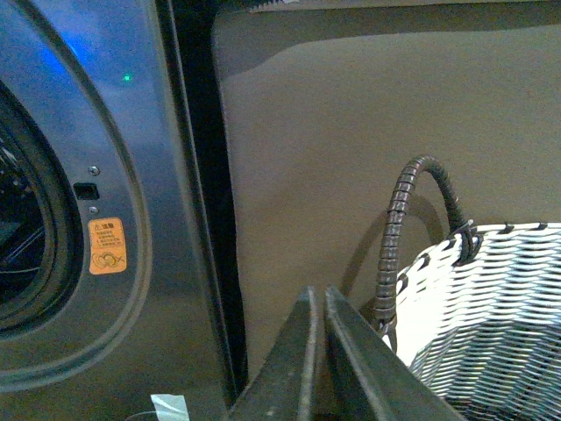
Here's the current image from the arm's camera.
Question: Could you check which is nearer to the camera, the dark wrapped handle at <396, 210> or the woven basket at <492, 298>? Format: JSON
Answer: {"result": "dark wrapped handle"}

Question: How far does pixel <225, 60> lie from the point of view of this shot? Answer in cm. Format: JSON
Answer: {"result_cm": 25.6}

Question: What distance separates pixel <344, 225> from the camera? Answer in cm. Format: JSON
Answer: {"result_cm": 31.9}

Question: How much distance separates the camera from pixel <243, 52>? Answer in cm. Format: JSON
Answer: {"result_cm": 25.3}

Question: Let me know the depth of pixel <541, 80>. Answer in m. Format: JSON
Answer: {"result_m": 0.256}

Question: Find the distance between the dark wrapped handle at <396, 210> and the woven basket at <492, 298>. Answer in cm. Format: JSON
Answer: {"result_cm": 21.1}

